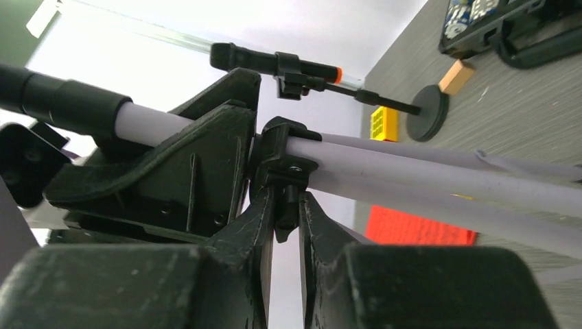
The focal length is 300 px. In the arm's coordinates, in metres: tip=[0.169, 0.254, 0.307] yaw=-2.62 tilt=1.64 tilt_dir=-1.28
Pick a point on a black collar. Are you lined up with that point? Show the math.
Black collar: pixel (283, 156)
Where the gripper would land, going straight down: (286, 198)
Gap right in the image ≈ 0.026 m
Gap up in the image ≈ -0.001 m
Image right, in the arm's axes = (cos(yaw), sin(yaw)) = (cos(-2.62), sin(-2.62)) = (-0.867, -0.498)
Image up, in the arm's axes = (-sin(yaw), cos(yaw)) = (0.498, -0.867)
Move = gap right × image right + gap up × image up = 0.026 × (-0.867, -0.498) + (-0.001) × (0.498, -0.867) = (-0.023, -0.012) m
New position = tip + move = (0.169, 0.254) + (-0.023, -0.012) = (0.146, 0.242) m
Distance to move = √((-0.023)² + (-0.012)²) = 0.026 m
Lined up (within 0.02 m)? 0.026 ≥ 0.02, so no
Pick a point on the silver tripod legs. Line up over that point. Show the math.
Silver tripod legs: pixel (425, 179)
Where the gripper would land, going straight down: (286, 198)
Gap right in the image ≈ 0.033 m
Gap up in the image ≈ -0.002 m
Image right, in the arm's axes = (cos(yaw), sin(yaw)) = (cos(-2.62), sin(-2.62)) = (-0.867, -0.498)
Image up, in the arm's axes = (-sin(yaw), cos(yaw)) = (0.498, -0.867)
Move = gap right × image right + gap up × image up = 0.033 × (-0.867, -0.498) + (-0.002) × (0.498, -0.867) = (-0.030, -0.015) m
New position = tip + move = (0.169, 0.254) + (-0.030, -0.015) = (0.139, 0.239) m
Distance to move = √((-0.030)² + (-0.015)²) = 0.034 m
Lined up already (within 0.02 m)? 0.034 ≥ 0.02, so no
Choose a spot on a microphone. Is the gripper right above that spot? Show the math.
Microphone: pixel (274, 62)
Where the gripper would land, going straight down: (286, 198)
Gap right in the image ≈ -0.066 m
Gap up in the image ≈ 0.409 m
Image right, in the arm's axes = (cos(yaw), sin(yaw)) = (cos(-2.62), sin(-2.62)) = (-0.867, -0.498)
Image up, in the arm's axes = (-sin(yaw), cos(yaw)) = (0.498, -0.867)
Move = gap right × image right + gap up × image up = -0.066 × (-0.867, -0.498) + 0.409 × (0.498, -0.867) = (0.261, -0.322) m
New position = tip + move = (0.169, 0.254) + (0.261, -0.322) = (0.430, -0.068) m
Distance to move = √(0.261² + (-0.322)²) = 0.414 m
Lined up (within 0.02 m)? 0.414 ≥ 0.02, so no
